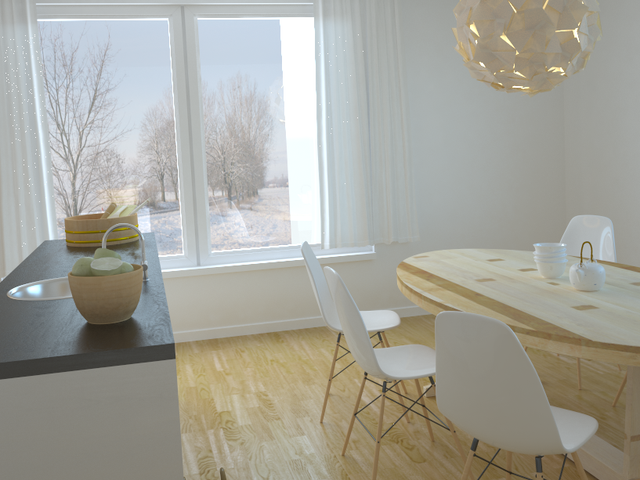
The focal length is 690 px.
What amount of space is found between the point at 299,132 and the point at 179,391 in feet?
7.13

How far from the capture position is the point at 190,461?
3216mm

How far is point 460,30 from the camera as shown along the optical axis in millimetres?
3024

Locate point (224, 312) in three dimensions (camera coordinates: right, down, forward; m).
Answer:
(-0.72, 0.54, 5.22)

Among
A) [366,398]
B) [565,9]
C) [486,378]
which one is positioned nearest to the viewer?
[486,378]

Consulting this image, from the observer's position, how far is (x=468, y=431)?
7.43 feet

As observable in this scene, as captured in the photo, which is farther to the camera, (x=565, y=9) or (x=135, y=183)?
(x=135, y=183)

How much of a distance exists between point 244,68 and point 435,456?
3173mm

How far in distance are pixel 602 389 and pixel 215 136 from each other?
121 inches

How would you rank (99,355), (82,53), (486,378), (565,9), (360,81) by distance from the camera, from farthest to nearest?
(360,81), (82,53), (565,9), (486,378), (99,355)

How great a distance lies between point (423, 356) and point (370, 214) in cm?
230

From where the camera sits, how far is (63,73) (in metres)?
4.81

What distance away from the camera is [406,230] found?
214 inches

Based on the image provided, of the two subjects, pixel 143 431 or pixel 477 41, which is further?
pixel 477 41

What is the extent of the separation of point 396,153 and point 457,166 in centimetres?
55

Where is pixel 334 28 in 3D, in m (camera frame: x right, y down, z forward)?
(0.11, -1.57, 5.08)

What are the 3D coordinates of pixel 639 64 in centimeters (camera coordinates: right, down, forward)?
(224, -123, 483)

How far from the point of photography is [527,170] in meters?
5.71

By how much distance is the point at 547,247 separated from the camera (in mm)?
3260

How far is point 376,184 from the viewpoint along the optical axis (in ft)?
17.4

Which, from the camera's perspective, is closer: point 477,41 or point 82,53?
point 477,41

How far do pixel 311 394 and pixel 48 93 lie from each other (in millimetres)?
2786

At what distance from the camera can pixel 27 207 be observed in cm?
468
